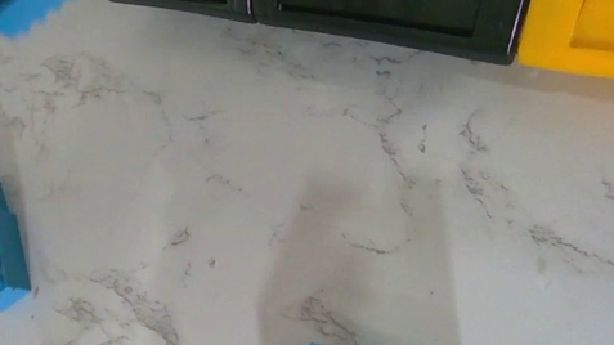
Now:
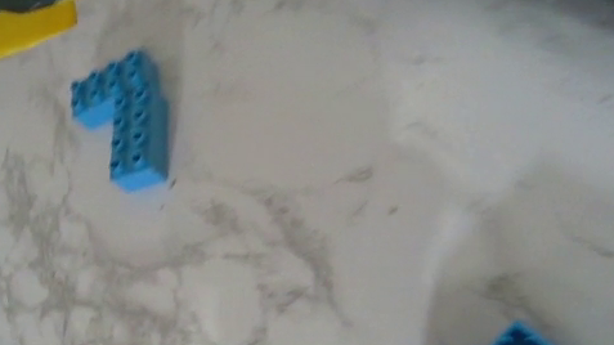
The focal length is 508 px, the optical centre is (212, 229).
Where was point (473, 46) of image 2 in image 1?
[238, 92]
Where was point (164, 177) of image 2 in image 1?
[26, 288]
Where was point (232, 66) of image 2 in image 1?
[58, 165]
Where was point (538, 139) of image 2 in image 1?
[306, 162]
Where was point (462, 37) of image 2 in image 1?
[229, 86]
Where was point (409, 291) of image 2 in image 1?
[242, 334]
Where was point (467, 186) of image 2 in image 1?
[263, 222]
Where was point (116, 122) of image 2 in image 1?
out of view
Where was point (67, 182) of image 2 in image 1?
out of view
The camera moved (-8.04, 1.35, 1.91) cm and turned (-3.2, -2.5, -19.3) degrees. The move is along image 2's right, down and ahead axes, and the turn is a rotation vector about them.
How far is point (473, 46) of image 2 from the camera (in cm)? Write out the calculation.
In image 1: (238, 92)
Lens distortion: small
Without the rotation = (238, 92) rotated by (3.2, 2.5, 19.3) degrees = (310, 81)
Parallax in x = 310 − 473 = -163 px
Pixels from centre = 310 − 212 = 98 px
Depth = (focal length × move right − pixels from centre × move ahead) ÷ parallax = (508 × (-8.04) − 98 × 1.91) ÷ (-163) = (-4084.32 − 187.18) ÷ (-163) = -4271.5 ÷ (-163) = 26.2 cm
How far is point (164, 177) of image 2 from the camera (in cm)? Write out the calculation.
In image 1: (26, 288)
Lens distortion: small
Without the rotation = (26, 288) rotated by (3.2, 2.5, 19.3) degrees = (46, 199)
Parallax in x = 46 − 164 = -118 px
Pixels from centre = 46 − 212 = -166 px
Depth = (focal length × move right − pixels from centre × move ahead) ÷ parallax = (508 × (-8.04) − (-166) × 1.91) ÷ (-118) = (-4084.32 − (-317.06)) ÷ (-118) = -3767.26 ÷ (-118) = 31.9 cm
